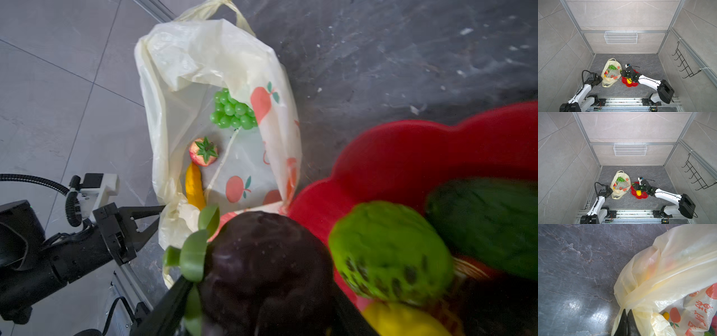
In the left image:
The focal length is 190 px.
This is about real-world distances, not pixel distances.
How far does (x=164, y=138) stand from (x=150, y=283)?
0.333 m

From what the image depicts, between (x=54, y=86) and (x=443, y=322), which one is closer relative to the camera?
(x=443, y=322)

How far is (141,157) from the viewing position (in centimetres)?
60.7

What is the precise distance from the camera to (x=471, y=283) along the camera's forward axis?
13.5 centimetres

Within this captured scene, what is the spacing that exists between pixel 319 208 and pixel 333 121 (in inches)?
4.31

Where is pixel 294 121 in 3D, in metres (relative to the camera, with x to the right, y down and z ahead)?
(0.040, -0.047, 0.203)

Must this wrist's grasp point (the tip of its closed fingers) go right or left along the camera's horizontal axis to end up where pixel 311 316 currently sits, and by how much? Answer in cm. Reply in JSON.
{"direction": "right", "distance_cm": 1.9}

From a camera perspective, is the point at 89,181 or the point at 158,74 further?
the point at 89,181

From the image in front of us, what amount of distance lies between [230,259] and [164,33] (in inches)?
9.30

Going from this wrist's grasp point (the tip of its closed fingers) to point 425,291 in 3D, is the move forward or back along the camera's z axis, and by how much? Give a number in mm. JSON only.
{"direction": "forward", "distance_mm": 19}

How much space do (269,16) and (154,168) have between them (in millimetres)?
342

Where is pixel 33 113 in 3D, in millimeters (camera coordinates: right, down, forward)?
(-516, -118, 433)

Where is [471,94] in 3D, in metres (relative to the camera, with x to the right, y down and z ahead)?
(0.185, -0.059, 0.163)

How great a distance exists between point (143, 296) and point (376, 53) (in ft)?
1.978

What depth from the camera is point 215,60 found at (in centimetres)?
21.4

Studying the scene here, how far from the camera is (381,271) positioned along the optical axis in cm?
11.7

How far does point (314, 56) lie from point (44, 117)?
24.15 inches

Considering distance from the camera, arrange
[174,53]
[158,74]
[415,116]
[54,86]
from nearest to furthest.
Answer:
1. [415,116]
2. [174,53]
3. [158,74]
4. [54,86]

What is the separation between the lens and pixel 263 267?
0.067m

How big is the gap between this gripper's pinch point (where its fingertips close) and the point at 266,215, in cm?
3.3

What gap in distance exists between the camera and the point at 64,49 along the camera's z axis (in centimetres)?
46.1

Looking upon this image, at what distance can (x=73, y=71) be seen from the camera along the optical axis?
1.558 ft

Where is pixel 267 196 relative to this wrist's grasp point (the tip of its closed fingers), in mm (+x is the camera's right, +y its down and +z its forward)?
(15, -10, 181)

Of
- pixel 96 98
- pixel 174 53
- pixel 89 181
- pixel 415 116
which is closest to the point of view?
pixel 415 116

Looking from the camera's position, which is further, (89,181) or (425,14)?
(89,181)

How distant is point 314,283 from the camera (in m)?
0.069

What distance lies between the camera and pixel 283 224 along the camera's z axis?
0.265ft
